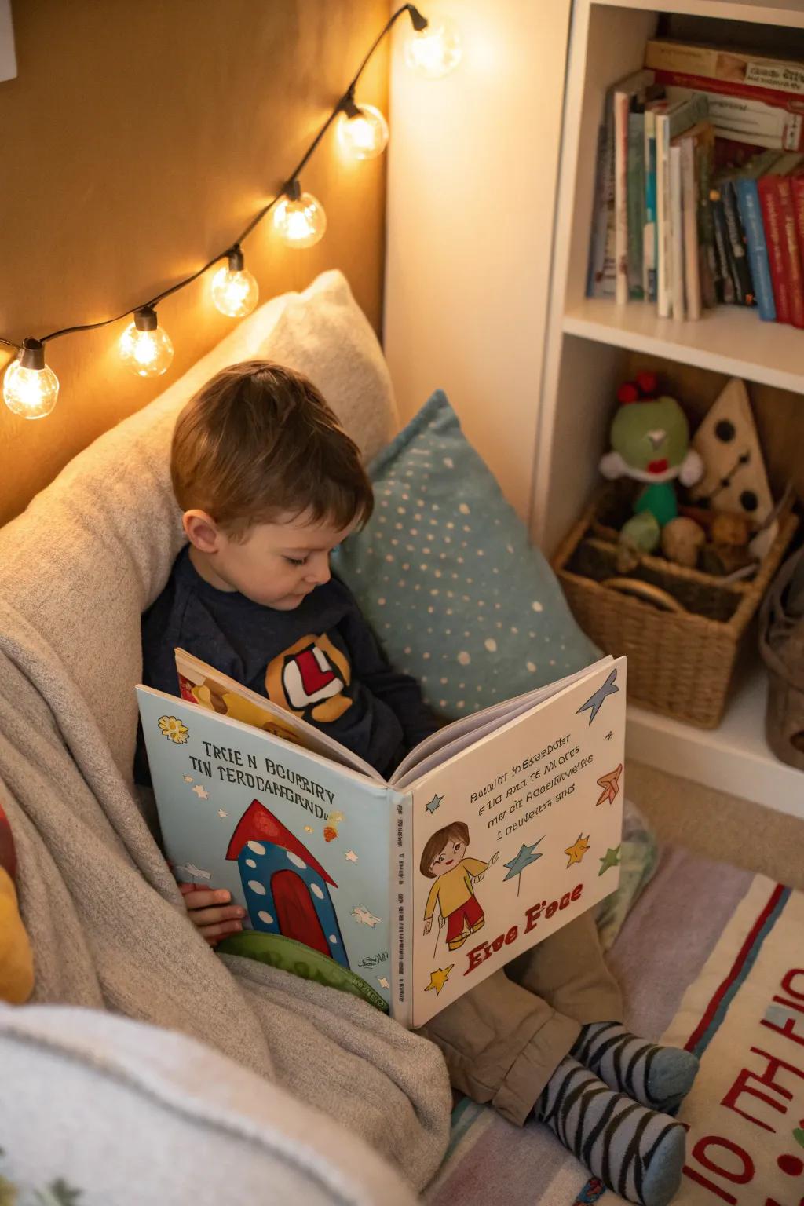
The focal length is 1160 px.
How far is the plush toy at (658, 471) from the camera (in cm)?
179.0
